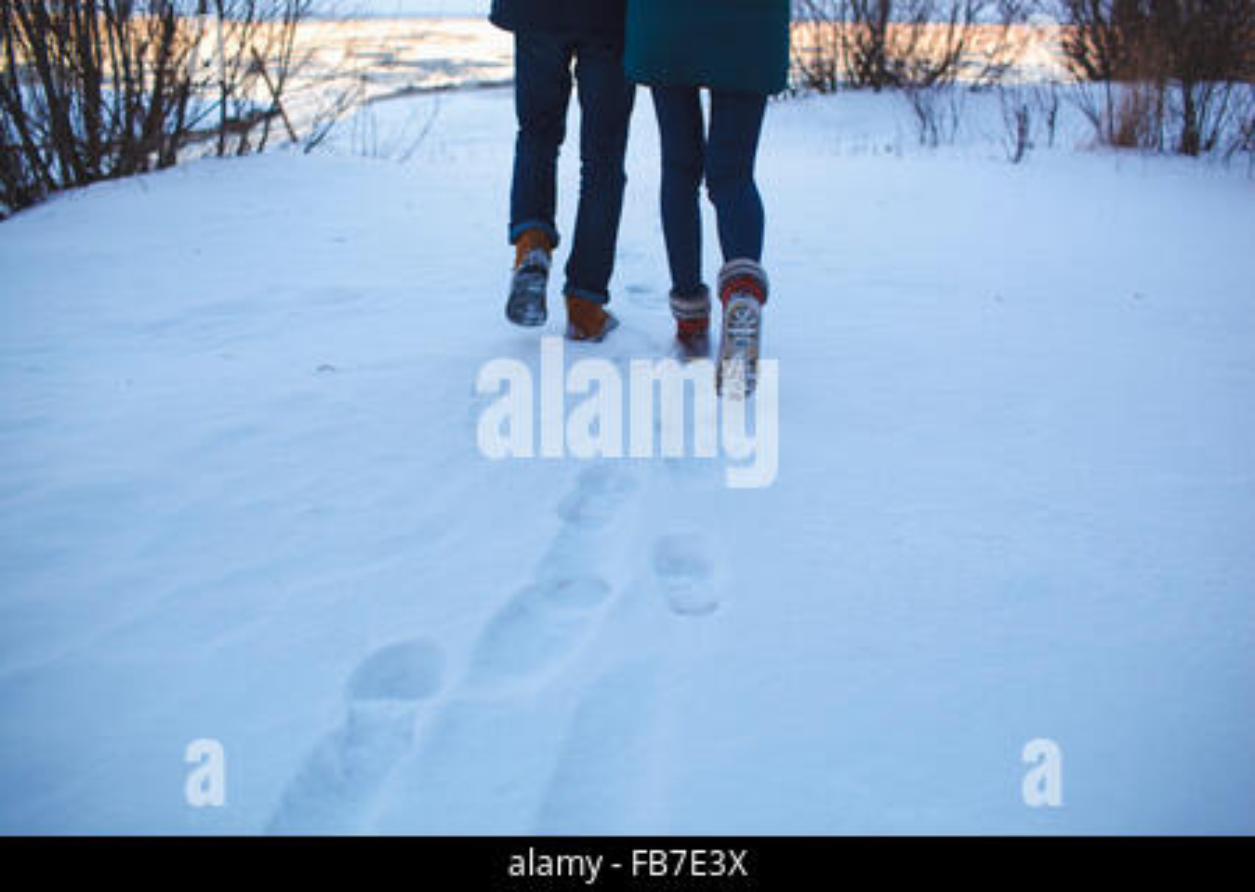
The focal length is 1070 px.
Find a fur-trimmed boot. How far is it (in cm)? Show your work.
Position in the image: (740, 327)
Opposite edges: (734, 397), (746, 260)
Apparent size = √((746 - 734)² + (397 - 260)²) = 138 px
Real size ≈ 32.7 cm
Depth = focal length · real size / apparent size = 1070 · 32.7 / 138 = 253.5 cm
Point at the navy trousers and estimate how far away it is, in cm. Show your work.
Position in the image: (595, 149)
Opposite edges: (564, 37), (584, 296)
Apparent size = √((584 - 564)² + (296 - 37)²) = 260 px
Real size ≈ 68.5 cm
Depth = focal length · real size / apparent size = 1070 · 68.5 / 260 = 281.9 cm
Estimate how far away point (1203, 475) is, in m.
2.265
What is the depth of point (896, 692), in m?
1.719
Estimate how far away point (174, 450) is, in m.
2.347
